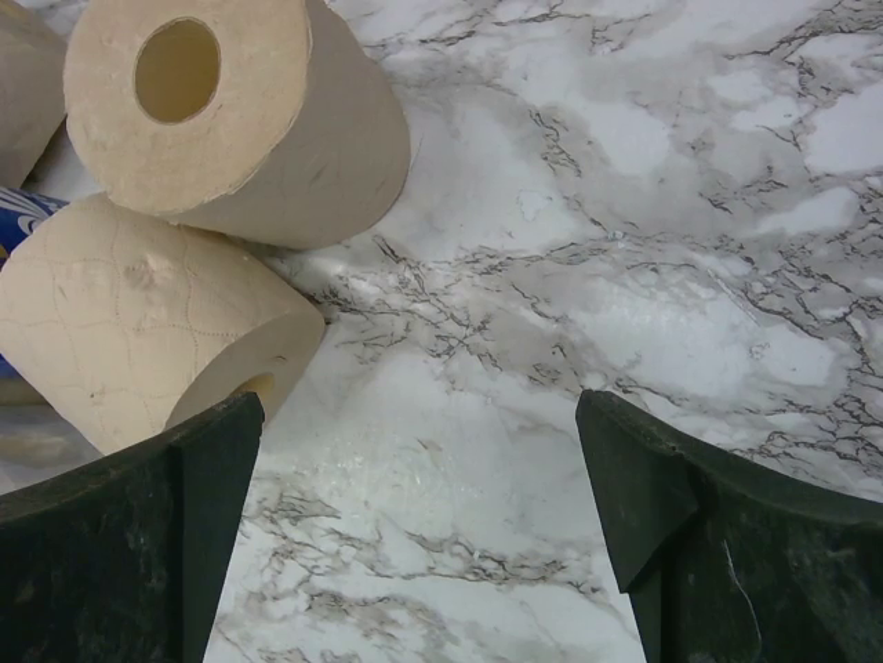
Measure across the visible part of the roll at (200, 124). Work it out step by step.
Physical span ~ 14.8 cm
Opposite edges: (68, 124), (406, 124)
Span in pixels = 406 - 68 = 338 px
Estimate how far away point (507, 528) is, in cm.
27.5
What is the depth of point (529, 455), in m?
0.272
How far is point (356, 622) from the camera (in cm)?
29.9
